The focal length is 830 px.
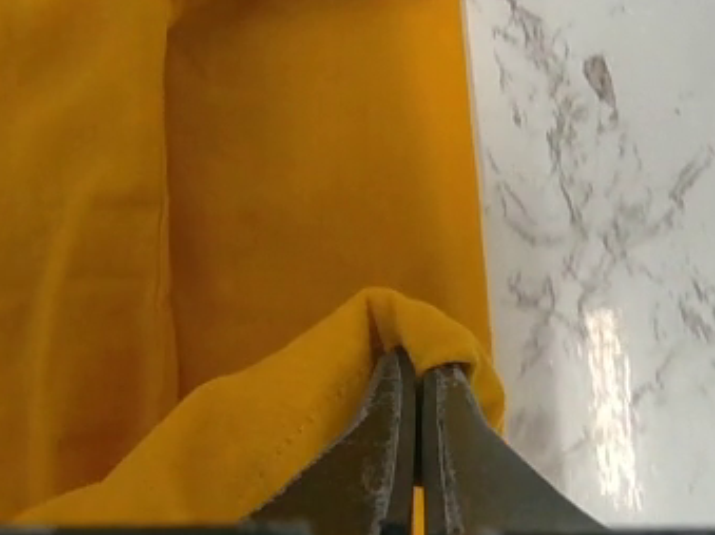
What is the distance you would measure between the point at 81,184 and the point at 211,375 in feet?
0.214

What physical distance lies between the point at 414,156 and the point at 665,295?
0.278 feet

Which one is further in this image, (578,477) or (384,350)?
(578,477)

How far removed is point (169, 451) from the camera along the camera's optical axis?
0.152 metres

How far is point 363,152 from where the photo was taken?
237 millimetres

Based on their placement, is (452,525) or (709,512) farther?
(709,512)

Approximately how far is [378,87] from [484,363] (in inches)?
4.40

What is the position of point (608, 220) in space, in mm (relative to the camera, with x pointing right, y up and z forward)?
(74, 14, 238)

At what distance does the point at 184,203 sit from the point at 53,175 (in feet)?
0.118

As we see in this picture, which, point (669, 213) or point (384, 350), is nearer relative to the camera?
point (384, 350)

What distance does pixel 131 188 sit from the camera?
0.767 ft

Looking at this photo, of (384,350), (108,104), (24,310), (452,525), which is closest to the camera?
(452,525)

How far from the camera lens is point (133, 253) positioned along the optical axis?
0.240 meters

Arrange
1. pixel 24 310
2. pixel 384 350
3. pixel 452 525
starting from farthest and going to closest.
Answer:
pixel 24 310 > pixel 384 350 > pixel 452 525

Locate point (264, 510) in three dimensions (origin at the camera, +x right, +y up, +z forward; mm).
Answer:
(-9, -24, 84)

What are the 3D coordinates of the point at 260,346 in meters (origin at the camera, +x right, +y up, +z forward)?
(-0.028, -0.023, 0.244)

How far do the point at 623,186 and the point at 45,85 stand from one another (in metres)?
0.165

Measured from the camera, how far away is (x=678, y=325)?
0.778ft

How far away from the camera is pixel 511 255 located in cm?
24.2

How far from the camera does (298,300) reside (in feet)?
0.795

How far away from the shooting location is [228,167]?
242 mm

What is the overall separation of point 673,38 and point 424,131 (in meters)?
0.078

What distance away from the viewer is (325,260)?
241 mm
